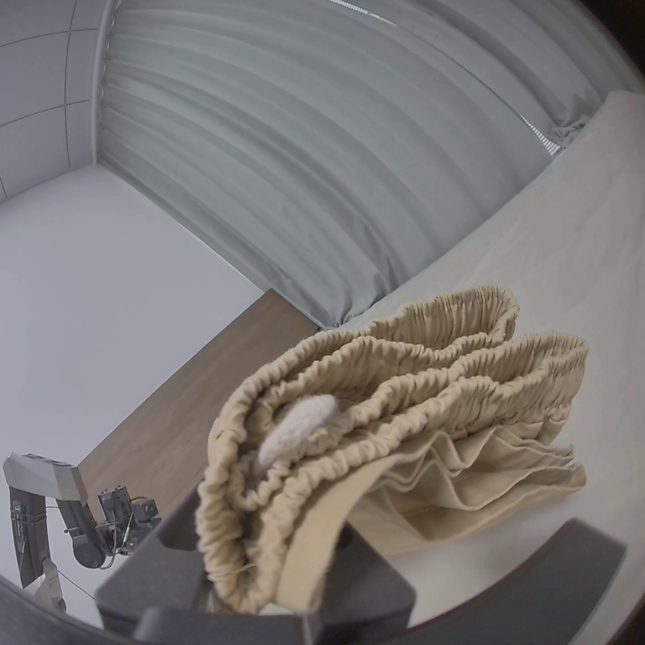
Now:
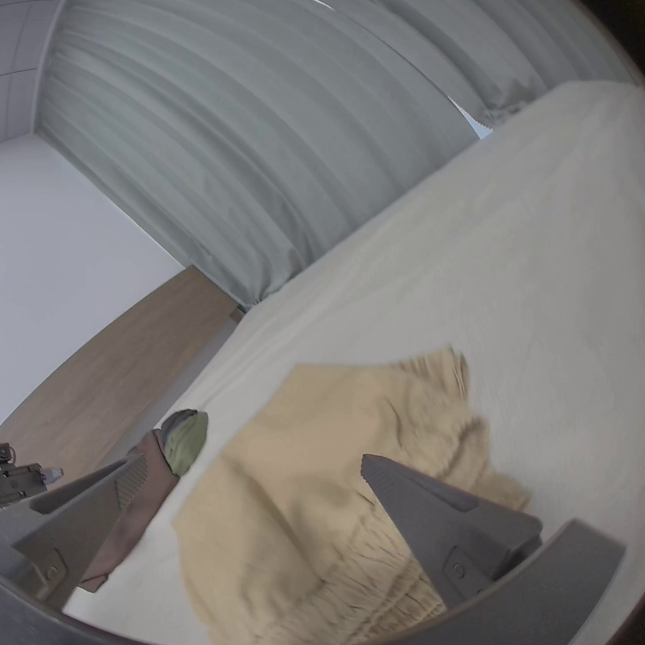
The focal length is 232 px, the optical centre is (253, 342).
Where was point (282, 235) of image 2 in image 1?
[366, 260]
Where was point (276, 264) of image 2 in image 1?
[358, 287]
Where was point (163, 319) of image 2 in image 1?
[248, 345]
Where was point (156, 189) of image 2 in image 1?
[232, 216]
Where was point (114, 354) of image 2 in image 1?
[205, 381]
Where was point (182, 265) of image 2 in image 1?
[261, 289]
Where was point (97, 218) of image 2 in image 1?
[174, 246]
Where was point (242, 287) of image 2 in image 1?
[322, 311]
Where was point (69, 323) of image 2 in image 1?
[157, 350]
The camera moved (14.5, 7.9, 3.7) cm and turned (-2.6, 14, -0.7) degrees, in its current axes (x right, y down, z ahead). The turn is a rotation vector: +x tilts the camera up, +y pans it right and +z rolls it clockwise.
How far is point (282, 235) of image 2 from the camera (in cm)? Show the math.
Same point in image 1: (366, 260)
Lens distortion: too large to triangulate
Estimated depth ~ 103.6 cm
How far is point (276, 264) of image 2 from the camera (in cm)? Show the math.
Same point in image 1: (358, 287)
Lens distortion: too large to triangulate
Estimated depth ~ 116.7 cm
